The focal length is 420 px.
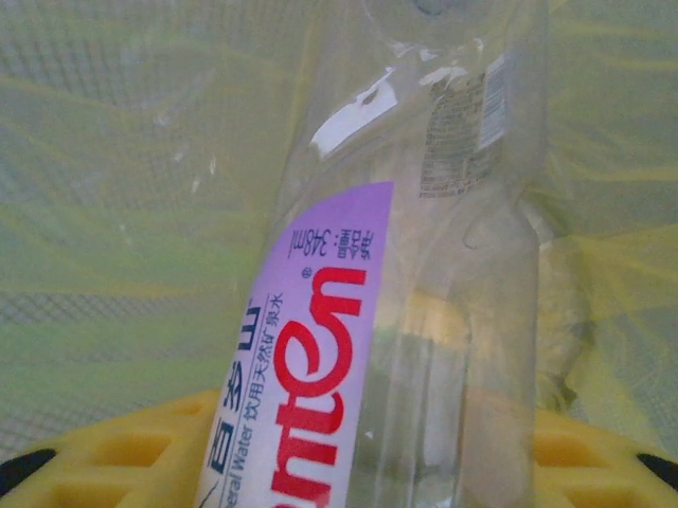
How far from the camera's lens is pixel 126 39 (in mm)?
303

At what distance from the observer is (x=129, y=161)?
0.982 ft

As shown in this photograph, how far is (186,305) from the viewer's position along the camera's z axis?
0.954 ft

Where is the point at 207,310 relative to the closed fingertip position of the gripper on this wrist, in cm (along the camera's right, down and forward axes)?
(-9.6, 0.7, 19.6)

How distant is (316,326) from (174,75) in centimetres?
30.1

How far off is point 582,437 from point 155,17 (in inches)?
14.09

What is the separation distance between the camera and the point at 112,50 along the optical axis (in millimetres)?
304

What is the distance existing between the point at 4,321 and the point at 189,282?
0.144m

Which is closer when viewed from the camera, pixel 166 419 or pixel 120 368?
pixel 166 419

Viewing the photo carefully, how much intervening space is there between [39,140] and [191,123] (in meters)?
0.118

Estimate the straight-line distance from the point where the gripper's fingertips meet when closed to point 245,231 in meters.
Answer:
0.214

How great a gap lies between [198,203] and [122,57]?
126mm

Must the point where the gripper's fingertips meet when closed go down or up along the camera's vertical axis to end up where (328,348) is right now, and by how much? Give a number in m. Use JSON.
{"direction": "up", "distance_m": 0.022}

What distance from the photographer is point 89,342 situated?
296 millimetres

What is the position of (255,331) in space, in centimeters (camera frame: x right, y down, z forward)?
(-1.4, 1.3, 6.4)

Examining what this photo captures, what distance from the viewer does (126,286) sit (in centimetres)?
29.5

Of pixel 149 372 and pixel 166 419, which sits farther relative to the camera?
pixel 149 372

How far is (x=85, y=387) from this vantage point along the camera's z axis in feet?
0.967

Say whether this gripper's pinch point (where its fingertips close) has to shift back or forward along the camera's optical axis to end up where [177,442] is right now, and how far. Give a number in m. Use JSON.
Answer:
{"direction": "back", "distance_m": 0.029}

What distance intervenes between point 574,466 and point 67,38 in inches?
15.51

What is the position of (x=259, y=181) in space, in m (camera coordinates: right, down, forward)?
(-0.059, -0.048, 0.290)

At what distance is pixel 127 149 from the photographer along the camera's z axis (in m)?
0.300

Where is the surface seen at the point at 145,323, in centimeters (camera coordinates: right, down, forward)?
(-14.1, 5.2, 29.3)

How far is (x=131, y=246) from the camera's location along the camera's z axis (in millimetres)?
296
